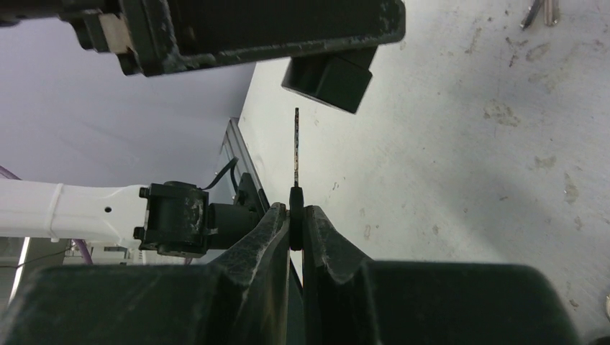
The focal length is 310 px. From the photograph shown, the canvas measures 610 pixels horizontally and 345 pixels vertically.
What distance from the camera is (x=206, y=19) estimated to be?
8.5cm

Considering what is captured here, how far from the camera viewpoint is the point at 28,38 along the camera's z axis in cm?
47.7

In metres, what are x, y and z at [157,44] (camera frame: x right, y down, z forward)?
(-0.035, -0.031, 0.075)

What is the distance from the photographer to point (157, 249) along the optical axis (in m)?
0.357

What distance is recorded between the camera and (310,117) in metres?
0.356

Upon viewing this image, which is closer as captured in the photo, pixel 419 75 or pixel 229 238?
pixel 419 75

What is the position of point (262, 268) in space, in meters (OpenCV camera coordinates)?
(-0.009, 0.023, 0.073)

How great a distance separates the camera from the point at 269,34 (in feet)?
0.300

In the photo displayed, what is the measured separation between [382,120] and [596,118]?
0.439 ft

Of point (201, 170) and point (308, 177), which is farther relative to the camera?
point (201, 170)

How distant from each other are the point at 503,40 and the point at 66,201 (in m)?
0.394

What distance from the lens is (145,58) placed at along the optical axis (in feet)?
0.245

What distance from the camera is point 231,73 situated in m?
0.609

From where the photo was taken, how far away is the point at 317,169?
1.065 ft

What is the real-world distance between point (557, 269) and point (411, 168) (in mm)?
99

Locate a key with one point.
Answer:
(296, 151)

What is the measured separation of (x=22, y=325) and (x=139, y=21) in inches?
2.60

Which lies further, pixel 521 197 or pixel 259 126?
pixel 259 126
